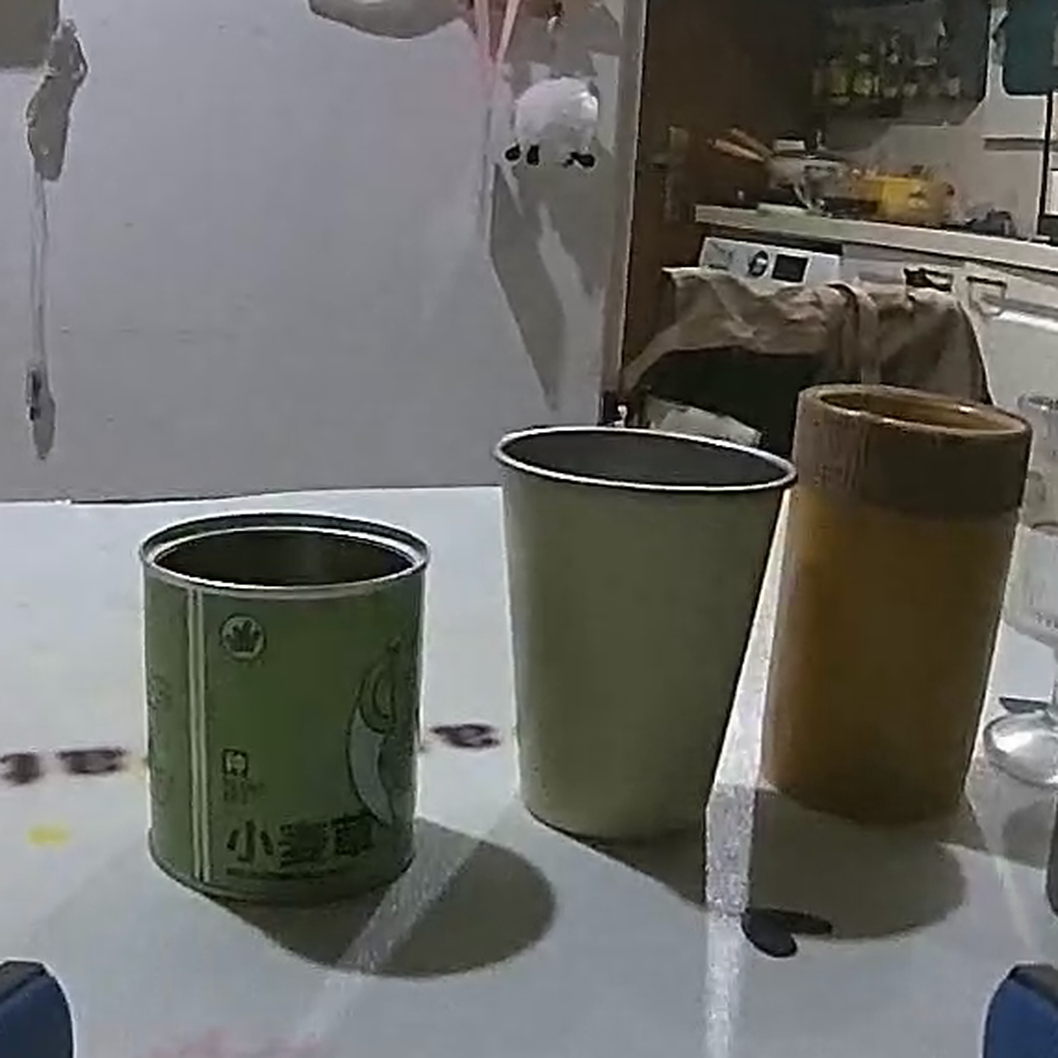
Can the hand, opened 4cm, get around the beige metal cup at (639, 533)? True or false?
false
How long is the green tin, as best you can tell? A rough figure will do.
about 11cm
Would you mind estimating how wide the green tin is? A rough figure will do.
about 7cm
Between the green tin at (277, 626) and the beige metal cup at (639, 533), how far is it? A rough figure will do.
about 10cm
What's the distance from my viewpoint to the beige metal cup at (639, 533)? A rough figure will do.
about 36cm
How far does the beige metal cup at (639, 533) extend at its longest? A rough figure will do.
about 13cm
